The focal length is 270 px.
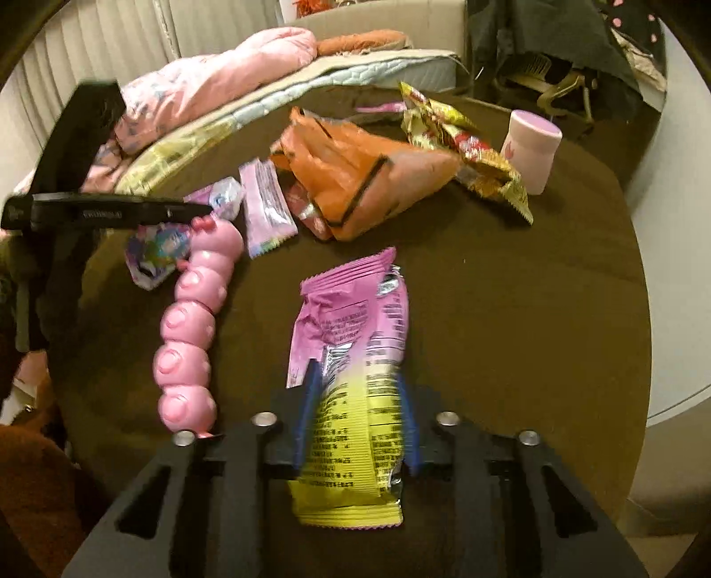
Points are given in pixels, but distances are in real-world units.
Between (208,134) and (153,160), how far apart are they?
0.12 m

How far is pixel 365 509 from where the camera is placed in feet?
0.27

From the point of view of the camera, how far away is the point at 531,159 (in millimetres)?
177

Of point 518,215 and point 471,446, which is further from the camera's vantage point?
point 518,215

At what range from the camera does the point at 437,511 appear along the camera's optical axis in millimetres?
92

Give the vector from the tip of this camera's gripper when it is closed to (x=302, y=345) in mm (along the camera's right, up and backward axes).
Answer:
(-28, 13, -9)

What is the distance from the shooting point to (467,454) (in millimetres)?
60

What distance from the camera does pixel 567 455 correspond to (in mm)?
95

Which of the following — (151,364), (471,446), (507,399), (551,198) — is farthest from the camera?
(551,198)

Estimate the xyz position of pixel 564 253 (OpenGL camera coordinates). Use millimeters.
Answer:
(161, 35, -165)

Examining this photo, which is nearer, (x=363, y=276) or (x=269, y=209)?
(x=363, y=276)

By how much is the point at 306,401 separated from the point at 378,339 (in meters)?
0.04

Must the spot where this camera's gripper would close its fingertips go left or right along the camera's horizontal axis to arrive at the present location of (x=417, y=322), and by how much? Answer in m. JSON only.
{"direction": "right", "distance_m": 0.032}

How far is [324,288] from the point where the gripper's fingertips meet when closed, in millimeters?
47

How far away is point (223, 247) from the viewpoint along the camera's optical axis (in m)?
0.15

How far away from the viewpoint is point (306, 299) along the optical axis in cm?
14.6

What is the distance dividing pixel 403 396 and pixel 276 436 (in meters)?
0.04

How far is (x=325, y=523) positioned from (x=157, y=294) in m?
0.19

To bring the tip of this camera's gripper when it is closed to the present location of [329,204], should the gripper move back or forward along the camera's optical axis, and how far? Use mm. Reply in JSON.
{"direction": "forward", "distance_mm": 30}

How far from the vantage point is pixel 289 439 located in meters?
0.07

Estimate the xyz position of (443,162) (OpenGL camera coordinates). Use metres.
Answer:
(0.057, 0.089, -0.158)

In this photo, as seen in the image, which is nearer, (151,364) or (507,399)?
(507,399)

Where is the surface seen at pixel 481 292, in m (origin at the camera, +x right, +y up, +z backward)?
(0.076, 0.004, -0.153)

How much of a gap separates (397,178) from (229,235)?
10.7cm

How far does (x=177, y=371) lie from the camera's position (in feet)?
0.37

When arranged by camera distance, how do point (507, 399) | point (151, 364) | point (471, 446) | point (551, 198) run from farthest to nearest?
point (551, 198) → point (151, 364) → point (507, 399) → point (471, 446)

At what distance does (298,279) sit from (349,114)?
0.27m
